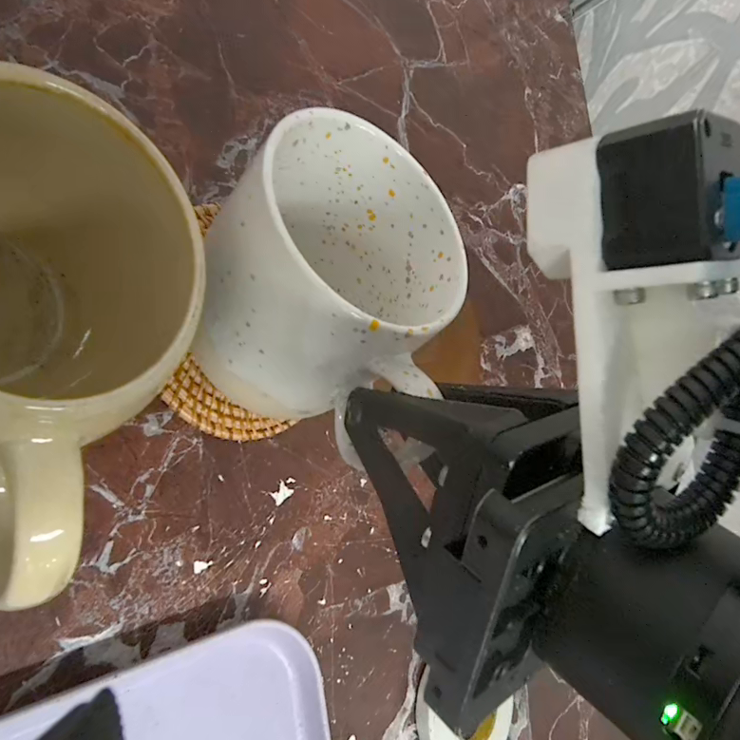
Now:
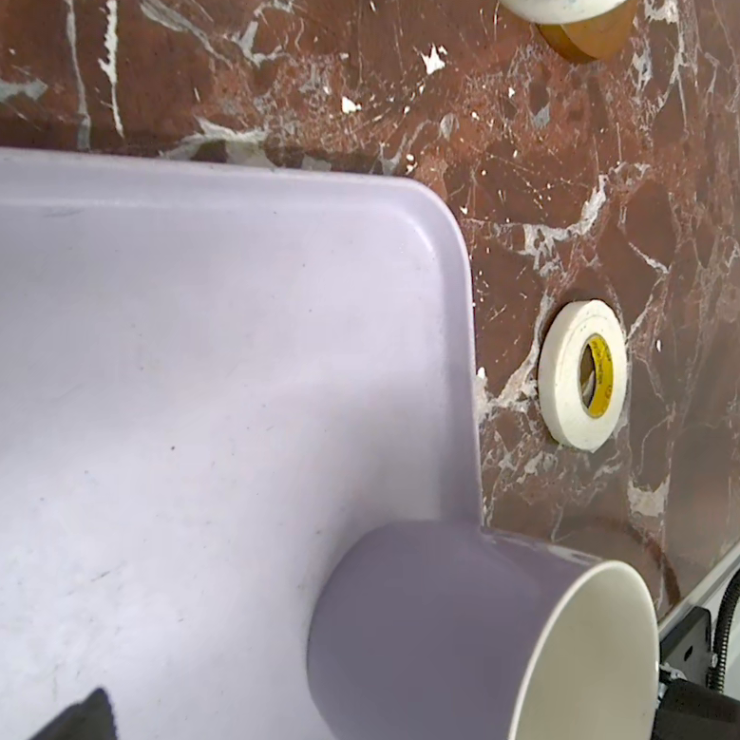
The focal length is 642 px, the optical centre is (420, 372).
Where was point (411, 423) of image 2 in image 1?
out of view
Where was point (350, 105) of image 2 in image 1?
[201, 565]
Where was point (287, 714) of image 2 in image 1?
out of view
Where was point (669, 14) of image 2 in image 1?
[523, 344]
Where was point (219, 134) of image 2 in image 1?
[78, 644]
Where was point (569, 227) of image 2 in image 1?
hidden
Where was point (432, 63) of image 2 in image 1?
[281, 495]
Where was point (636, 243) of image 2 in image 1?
hidden
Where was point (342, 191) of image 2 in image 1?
[190, 654]
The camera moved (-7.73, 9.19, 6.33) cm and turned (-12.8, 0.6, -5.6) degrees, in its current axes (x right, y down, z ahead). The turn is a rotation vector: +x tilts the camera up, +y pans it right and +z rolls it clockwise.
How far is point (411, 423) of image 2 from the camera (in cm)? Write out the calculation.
Match in image 1: out of view, so can't triangulate
Estimated depth ≈ 24.8 cm
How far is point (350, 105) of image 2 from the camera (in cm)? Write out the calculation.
Match in image 1: (201, 565)
Lens distortion: small, but non-square pixels can throw off triangulation
Estimated depth ≈ 22.3 cm
